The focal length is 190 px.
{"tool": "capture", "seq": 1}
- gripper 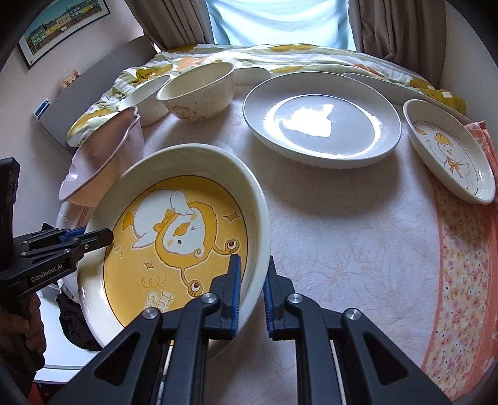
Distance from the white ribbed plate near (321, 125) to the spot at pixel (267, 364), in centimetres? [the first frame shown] 23.3 cm
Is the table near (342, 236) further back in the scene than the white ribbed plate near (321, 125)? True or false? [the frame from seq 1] False
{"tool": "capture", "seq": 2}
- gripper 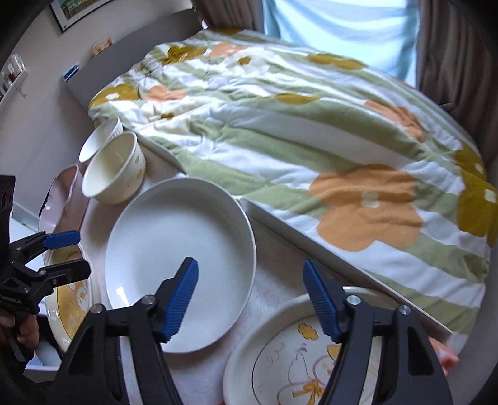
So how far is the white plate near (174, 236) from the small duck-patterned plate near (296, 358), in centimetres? 17.8 cm
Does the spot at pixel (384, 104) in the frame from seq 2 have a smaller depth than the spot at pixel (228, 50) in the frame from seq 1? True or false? True
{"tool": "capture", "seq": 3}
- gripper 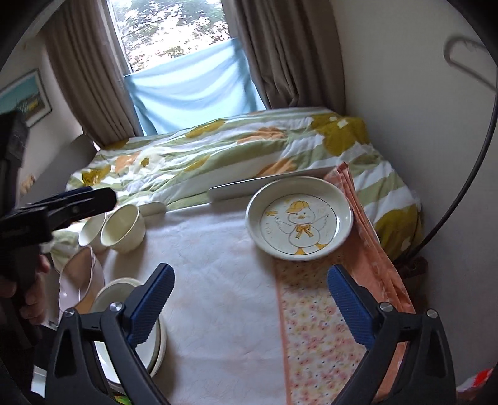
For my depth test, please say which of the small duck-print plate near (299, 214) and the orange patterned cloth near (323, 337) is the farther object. The small duck-print plate
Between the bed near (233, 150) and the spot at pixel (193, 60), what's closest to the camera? The bed near (233, 150)
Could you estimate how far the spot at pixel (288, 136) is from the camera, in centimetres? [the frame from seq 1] 19.3 cm
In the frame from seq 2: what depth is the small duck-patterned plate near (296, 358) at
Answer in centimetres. 13.6 cm
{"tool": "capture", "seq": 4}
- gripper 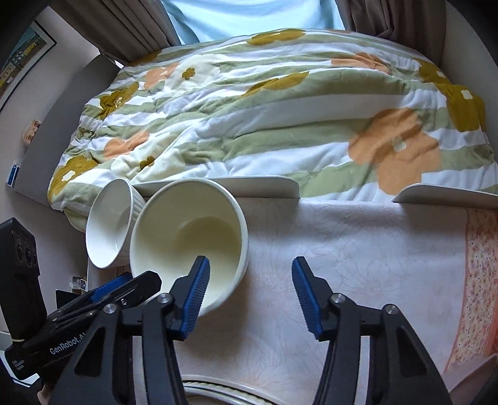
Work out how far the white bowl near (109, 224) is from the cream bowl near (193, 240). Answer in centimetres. 15.9 cm
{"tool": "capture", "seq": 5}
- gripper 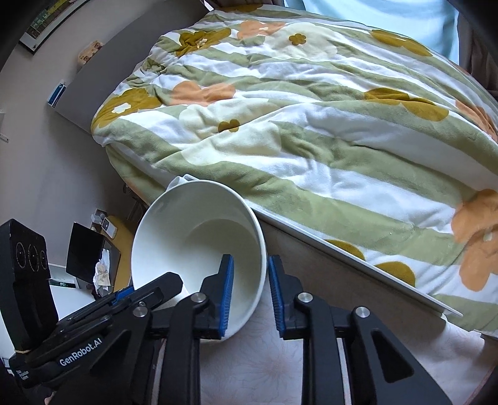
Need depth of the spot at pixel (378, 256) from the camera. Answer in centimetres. 26.9 cm
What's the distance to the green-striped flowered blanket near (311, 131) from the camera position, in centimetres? 35.9 cm
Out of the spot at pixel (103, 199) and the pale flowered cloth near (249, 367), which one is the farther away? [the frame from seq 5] The spot at pixel (103, 199)
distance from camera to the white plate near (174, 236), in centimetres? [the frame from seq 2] 20.1 cm
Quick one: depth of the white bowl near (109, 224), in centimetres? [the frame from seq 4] 22.9 cm
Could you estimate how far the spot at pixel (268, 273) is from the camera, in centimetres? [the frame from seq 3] 27.7 cm
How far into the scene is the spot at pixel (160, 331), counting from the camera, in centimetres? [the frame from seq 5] 6.1 cm
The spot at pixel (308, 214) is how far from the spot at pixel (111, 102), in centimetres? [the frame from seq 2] 87.0 cm
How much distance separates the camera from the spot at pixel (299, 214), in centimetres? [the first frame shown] 14.8 cm
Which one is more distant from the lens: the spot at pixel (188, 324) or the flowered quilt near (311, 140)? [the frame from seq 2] The flowered quilt near (311, 140)
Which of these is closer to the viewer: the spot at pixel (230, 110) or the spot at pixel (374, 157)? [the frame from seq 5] The spot at pixel (374, 157)
